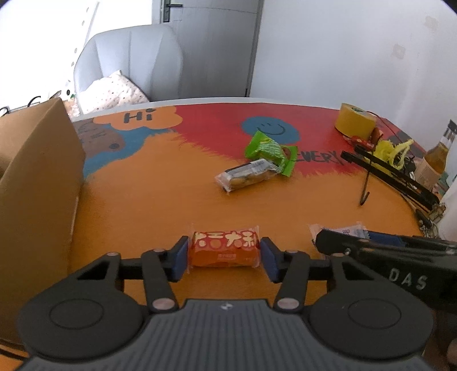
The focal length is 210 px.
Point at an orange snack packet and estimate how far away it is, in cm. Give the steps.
Location: (225, 249)
Opposite edges: (223, 231), (224, 267)
Size in pixels = √((224 - 223)² + (267 - 231)²) = 36 px
True size ≈ 2.5 cm
Distance from the camera = focal length × true size / size in pixels = 210 × 2.5 / 36 = 14.6 cm
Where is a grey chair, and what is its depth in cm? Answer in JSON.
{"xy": [128, 63], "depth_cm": 70.9}
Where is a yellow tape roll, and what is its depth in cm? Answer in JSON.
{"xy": [356, 121], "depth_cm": 32.0}
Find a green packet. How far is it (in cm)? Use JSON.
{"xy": [270, 151], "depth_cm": 23.3}
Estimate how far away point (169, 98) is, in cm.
76.7
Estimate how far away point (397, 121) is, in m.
0.539
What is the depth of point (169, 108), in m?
0.348
